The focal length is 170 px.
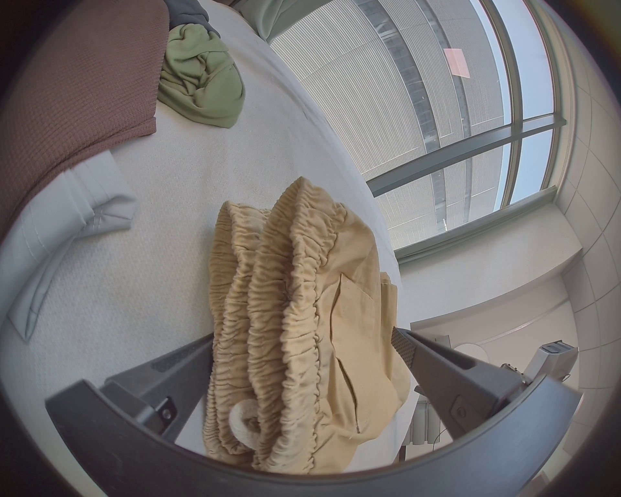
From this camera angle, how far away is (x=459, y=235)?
1475mm

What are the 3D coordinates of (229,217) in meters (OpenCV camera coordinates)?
(-0.042, -0.016, 0.081)

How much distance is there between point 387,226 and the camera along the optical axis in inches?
65.84

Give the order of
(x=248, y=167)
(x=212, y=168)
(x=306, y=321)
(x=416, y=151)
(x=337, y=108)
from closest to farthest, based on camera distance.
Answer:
1. (x=306, y=321)
2. (x=212, y=168)
3. (x=248, y=167)
4. (x=337, y=108)
5. (x=416, y=151)

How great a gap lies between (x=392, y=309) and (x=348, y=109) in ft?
4.034

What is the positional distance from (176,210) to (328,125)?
3.115ft

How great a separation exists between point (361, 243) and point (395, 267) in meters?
0.944

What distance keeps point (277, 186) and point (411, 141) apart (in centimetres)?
144.2

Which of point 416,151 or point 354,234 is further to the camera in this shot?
point 416,151

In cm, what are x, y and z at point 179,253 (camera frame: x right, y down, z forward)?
(-6.9, 0.2, 7.4)

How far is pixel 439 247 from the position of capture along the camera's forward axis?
1.620 m

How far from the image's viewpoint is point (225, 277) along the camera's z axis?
79 mm

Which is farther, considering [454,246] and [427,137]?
[454,246]

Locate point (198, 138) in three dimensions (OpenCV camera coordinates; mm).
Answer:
(-86, -85, 100)

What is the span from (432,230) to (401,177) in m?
0.885

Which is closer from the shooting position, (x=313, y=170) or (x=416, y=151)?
(x=313, y=170)

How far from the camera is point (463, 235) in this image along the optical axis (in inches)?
57.44

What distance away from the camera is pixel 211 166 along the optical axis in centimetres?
10.5

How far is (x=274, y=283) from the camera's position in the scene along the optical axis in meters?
0.068

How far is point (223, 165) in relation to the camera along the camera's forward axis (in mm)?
115

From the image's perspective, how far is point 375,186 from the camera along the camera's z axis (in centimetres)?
132.3

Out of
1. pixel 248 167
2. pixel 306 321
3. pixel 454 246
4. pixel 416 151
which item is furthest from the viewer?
pixel 454 246

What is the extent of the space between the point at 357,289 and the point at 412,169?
1.445 meters
